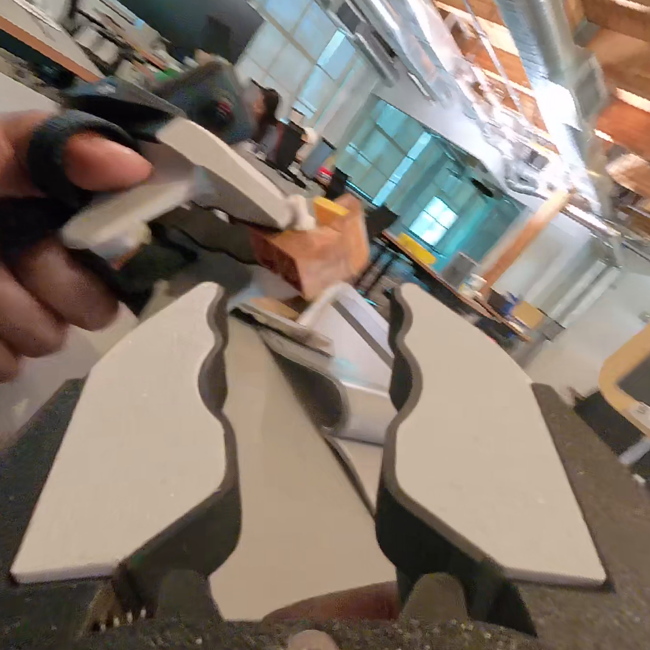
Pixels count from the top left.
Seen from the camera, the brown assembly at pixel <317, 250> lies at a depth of 15 cm.
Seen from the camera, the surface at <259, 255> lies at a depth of 17 cm.
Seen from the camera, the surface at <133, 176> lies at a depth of 16 cm.
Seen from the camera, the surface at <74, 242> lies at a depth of 15 cm.
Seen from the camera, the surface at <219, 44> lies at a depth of 338 cm.
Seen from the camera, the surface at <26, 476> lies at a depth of 7 cm.
